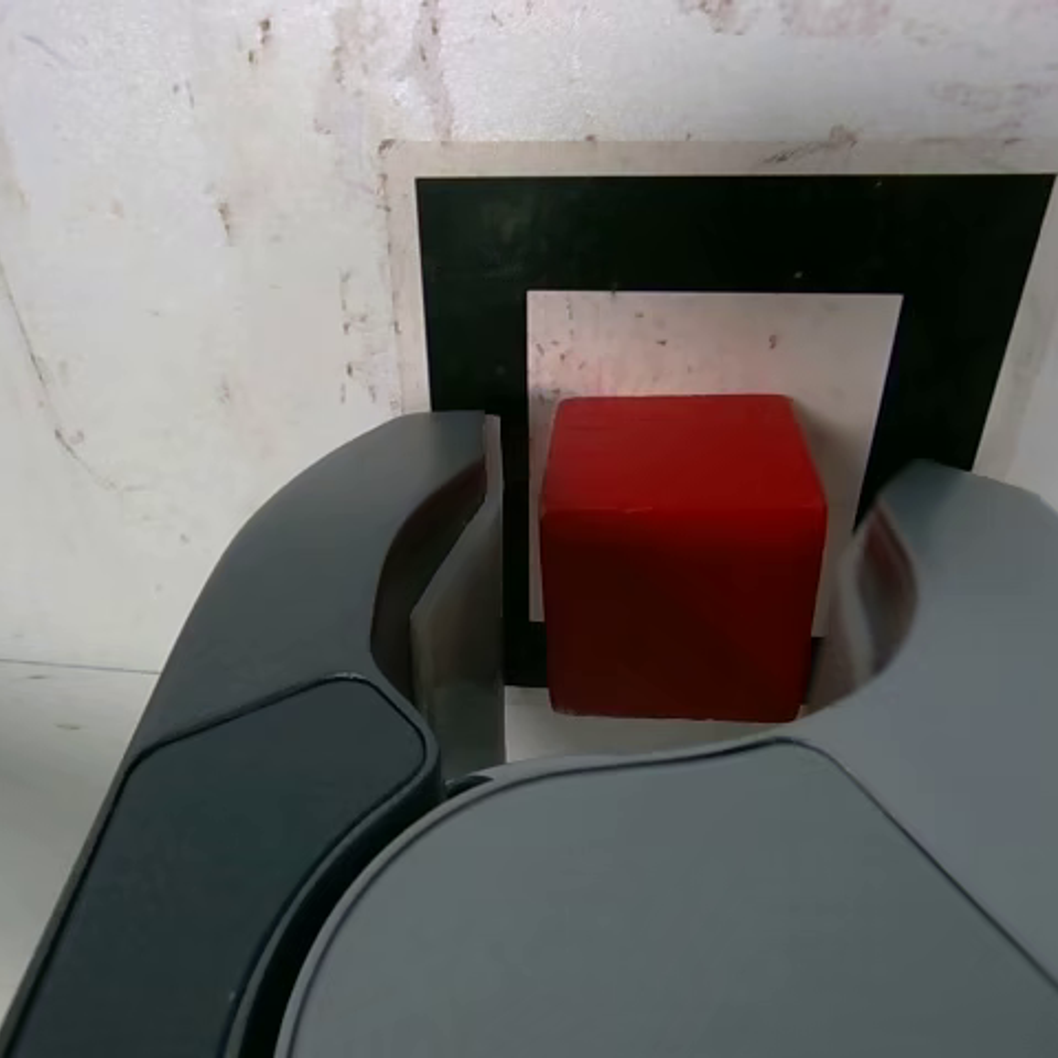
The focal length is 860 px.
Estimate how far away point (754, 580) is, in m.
0.117
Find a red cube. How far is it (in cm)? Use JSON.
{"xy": [684, 516], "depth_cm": 11.5}
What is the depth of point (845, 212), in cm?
12.9
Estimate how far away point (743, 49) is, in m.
0.120
